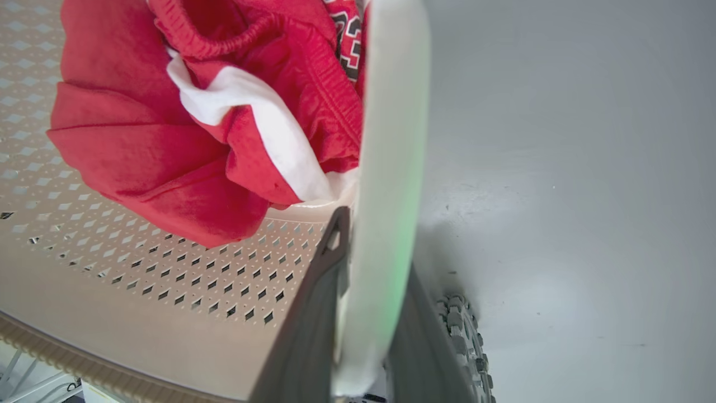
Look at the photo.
[INFO] pixel (491, 159) camera range: 21 cm
[INFO] pixel (226, 170) camera range: 16 cm
[INFO] pixel (570, 258) camera range: 23 cm
[INFO] pixel (163, 77) camera range: 15 cm
[INFO] pixel (151, 151) camera range: 14 cm
[INFO] pixel (653, 169) camera range: 19 cm
[INFO] range to pixel (577, 237): 22 cm
[INFO] pixel (570, 258)–pixel (163, 77) distance: 33 cm
